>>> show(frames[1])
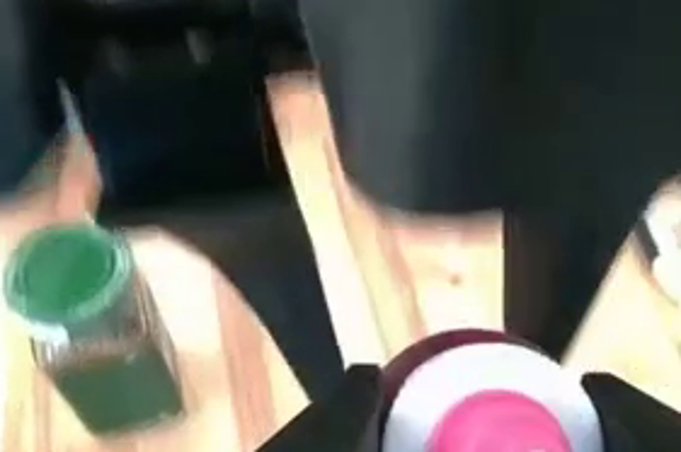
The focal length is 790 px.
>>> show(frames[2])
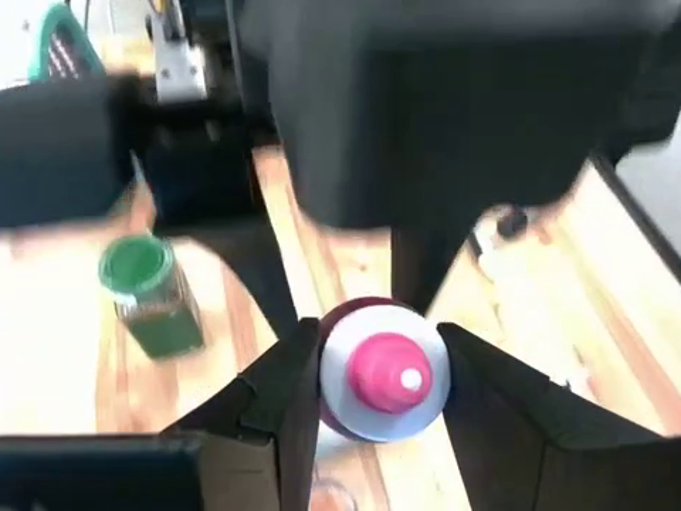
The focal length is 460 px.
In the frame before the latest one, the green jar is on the left.
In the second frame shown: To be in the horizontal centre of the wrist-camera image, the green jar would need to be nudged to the right.
